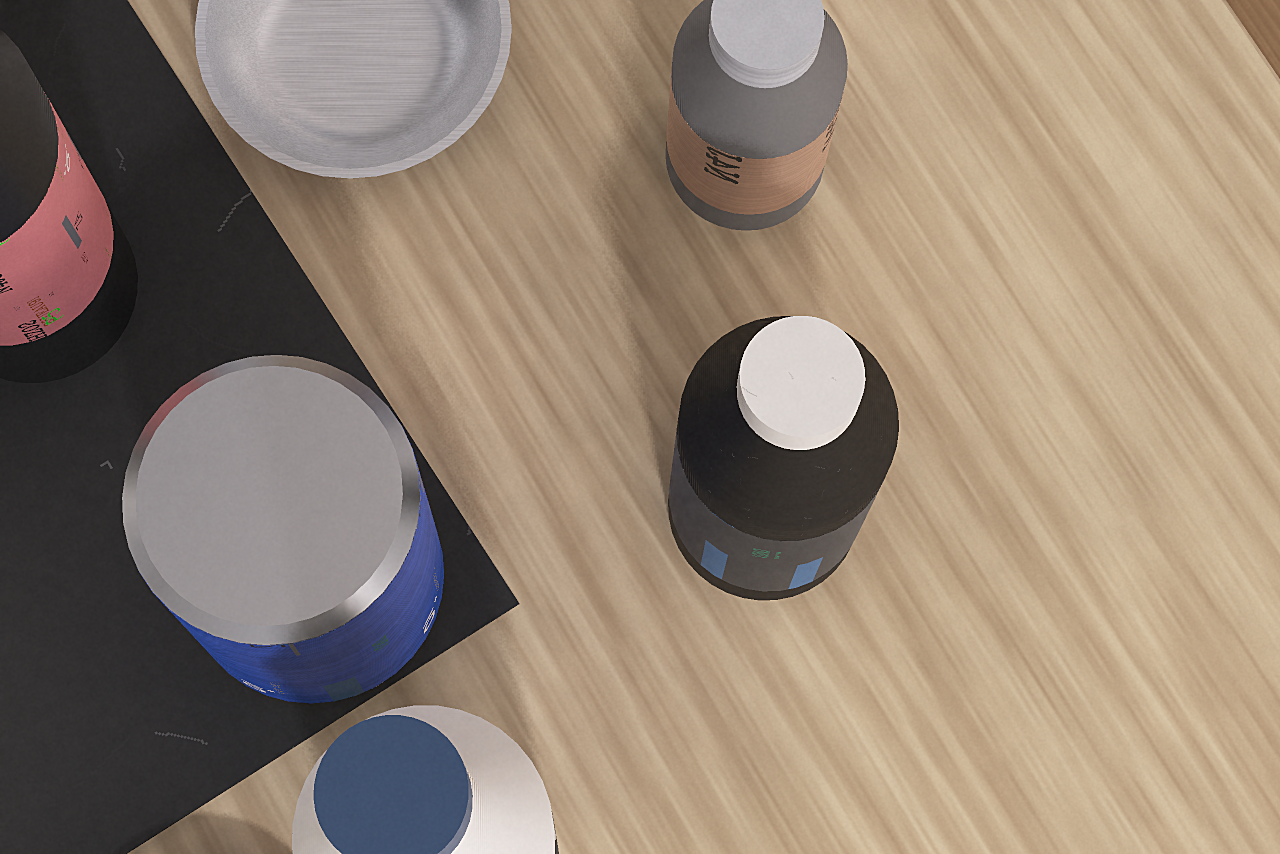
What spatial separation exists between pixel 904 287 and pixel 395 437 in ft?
0.64

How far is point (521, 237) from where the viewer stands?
760 mm

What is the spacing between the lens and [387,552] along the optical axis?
2.044 ft

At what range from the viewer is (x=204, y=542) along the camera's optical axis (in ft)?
2.04

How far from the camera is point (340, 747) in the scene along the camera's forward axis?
0.49 meters

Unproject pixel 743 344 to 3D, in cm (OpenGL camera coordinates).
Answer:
(2.6, 2.1, -63.4)

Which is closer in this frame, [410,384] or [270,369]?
[270,369]

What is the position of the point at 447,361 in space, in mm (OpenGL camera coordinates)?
(-57, 19, -751)

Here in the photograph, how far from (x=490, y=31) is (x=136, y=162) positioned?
11.4cm

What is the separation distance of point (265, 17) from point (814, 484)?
0.838 ft

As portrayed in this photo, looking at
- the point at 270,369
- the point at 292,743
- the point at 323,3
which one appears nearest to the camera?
the point at 270,369

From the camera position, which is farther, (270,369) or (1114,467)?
(1114,467)

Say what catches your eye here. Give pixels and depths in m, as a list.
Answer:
- can [286,527]: 0.624 m

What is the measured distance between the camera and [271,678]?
2.219 feet

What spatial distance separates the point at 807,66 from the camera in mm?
675

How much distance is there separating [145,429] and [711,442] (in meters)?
0.14

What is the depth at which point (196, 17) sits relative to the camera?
757mm

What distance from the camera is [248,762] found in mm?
719
